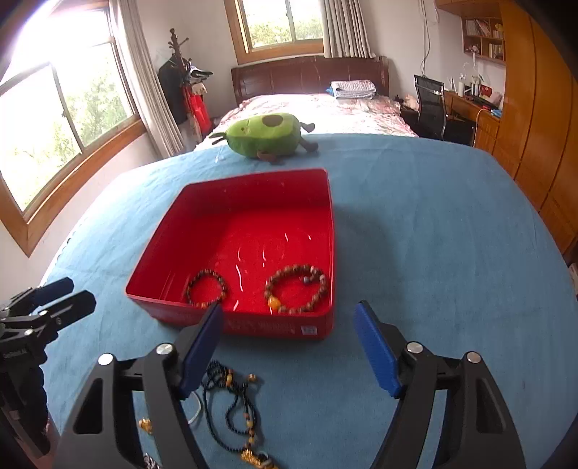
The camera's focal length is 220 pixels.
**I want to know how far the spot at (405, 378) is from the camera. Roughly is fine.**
~6 cm

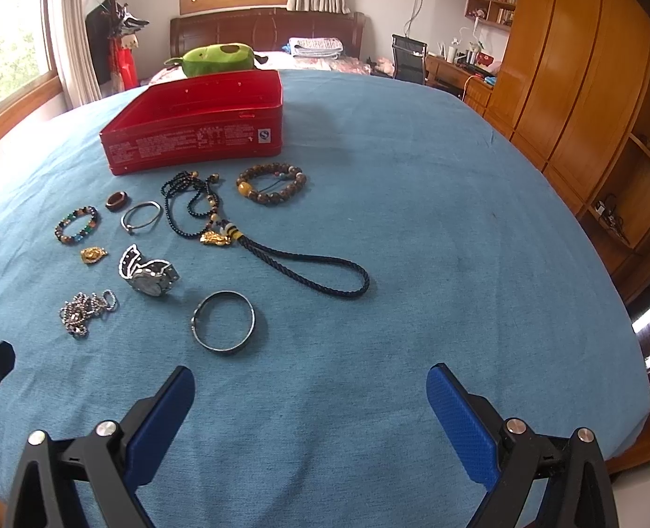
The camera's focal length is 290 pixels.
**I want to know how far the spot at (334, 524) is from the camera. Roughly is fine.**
~12 cm

